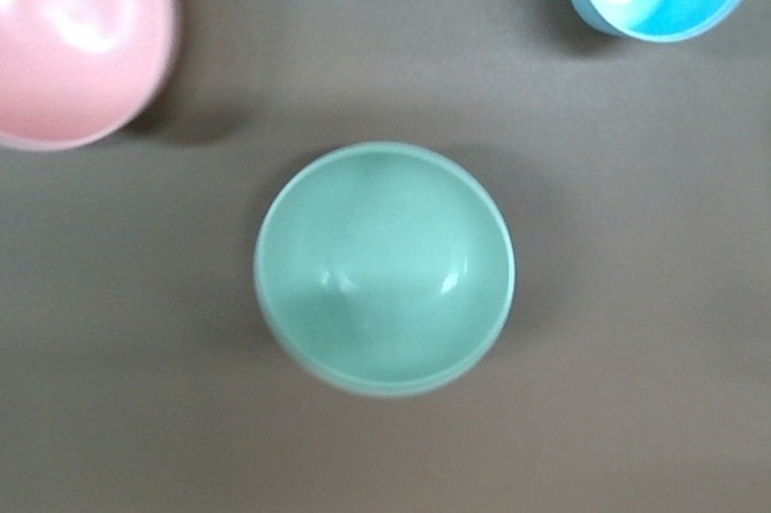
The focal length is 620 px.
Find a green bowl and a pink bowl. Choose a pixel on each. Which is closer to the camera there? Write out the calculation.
Green bowl: at (383, 264), depth ≈ 36.6 cm
Pink bowl: at (66, 8), depth ≈ 31.8 cm
Compare the depths: 31.8 < 36.6
Closer: pink bowl
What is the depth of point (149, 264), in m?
0.37
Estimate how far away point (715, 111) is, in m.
0.35
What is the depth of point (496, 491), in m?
0.43
